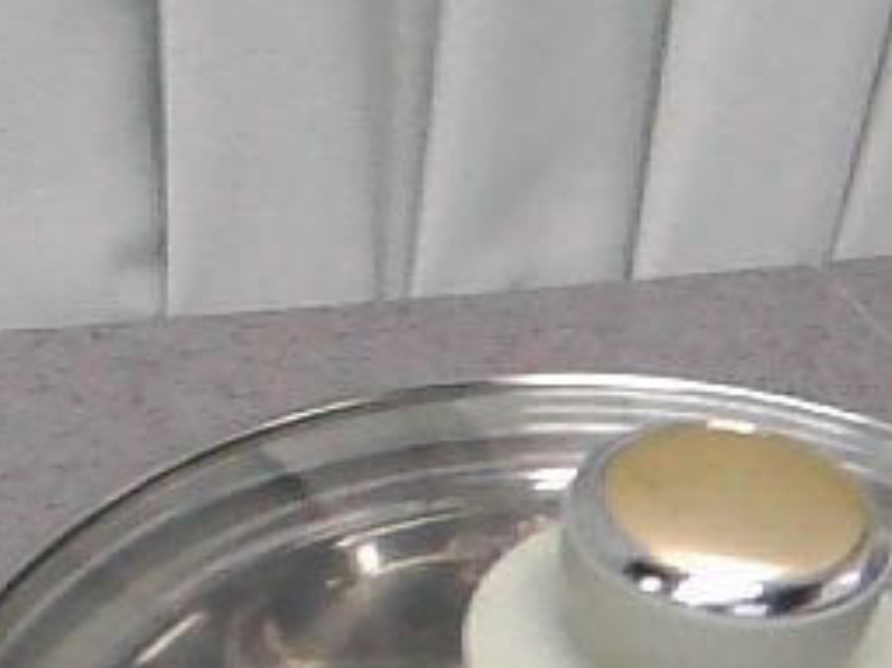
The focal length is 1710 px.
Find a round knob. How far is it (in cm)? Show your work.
Location: (722, 547)
Opposite edges: (564, 571), (886, 571)
Apparent size = 886 - 564 = 322 px
Real size ≈ 4.4 cm
Depth = focal length · real size / apparent size = 1710 · 4.4 / 322 = 23.4 cm
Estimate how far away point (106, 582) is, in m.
0.305
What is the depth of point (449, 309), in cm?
66.6
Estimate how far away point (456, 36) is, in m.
0.610
